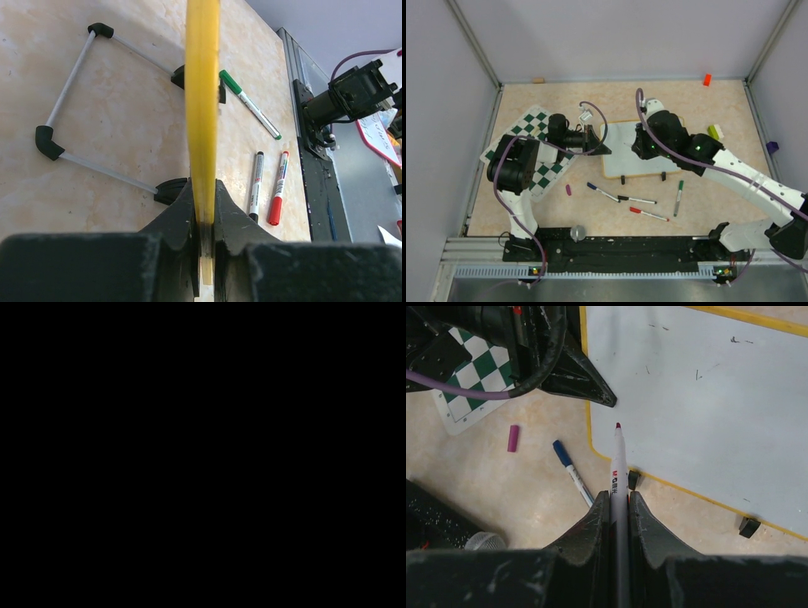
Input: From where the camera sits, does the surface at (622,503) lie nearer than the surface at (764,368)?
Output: Yep
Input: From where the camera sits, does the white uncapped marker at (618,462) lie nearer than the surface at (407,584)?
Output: Nope
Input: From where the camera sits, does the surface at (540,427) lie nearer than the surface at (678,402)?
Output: Nope
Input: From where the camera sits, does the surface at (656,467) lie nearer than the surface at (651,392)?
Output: Nope
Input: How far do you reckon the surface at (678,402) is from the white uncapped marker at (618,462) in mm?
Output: Best guess: 128 millimeters.
